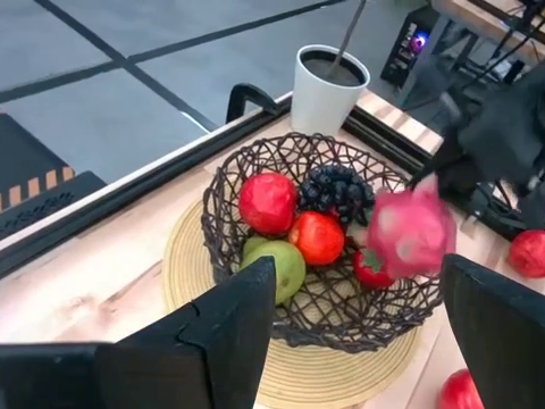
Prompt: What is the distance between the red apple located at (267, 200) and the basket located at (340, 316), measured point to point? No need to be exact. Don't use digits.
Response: Seven inches.

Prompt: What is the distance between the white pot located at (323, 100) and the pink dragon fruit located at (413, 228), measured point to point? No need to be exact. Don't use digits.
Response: Fourteen inches.

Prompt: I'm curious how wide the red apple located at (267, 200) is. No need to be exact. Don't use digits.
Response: Three inches.

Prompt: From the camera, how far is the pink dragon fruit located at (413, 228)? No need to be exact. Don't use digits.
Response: Fourteen inches.

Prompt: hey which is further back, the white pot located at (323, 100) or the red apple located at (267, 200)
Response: The white pot.

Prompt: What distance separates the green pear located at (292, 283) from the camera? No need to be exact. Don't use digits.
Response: Seventeen inches.

